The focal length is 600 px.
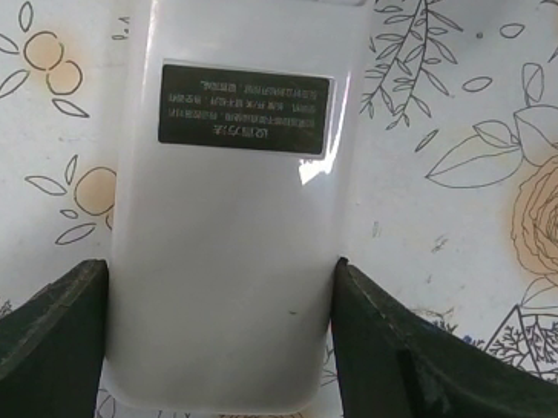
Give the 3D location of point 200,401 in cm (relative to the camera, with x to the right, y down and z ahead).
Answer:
(-1.9, 4.6, 14.1)

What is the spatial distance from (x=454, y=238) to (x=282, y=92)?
0.216 feet

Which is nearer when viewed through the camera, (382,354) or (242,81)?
(382,354)

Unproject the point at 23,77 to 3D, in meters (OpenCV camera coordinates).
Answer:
(-0.062, -0.032, 0.142)

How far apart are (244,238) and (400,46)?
0.063 m

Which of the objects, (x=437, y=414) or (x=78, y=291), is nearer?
(x=437, y=414)

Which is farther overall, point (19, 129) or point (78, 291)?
point (19, 129)

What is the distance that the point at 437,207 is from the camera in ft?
0.532

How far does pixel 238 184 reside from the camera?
0.436 ft

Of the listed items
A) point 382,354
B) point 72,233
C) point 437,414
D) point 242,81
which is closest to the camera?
point 437,414

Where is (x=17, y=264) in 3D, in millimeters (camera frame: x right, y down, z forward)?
(-68, 14, 150)

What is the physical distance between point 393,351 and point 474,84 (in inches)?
3.51

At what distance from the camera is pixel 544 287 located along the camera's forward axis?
0.171 m

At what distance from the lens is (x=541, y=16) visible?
15.6cm

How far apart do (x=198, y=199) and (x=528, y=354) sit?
0.348ft

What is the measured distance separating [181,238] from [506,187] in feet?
0.288

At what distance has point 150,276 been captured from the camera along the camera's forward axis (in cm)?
13.4

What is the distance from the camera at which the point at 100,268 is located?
0.135 metres

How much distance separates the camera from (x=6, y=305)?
152 millimetres

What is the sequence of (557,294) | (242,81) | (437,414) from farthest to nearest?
(557,294), (242,81), (437,414)

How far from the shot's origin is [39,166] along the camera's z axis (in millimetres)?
146

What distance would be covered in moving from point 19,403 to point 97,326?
0.049 m

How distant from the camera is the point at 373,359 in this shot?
10.5cm
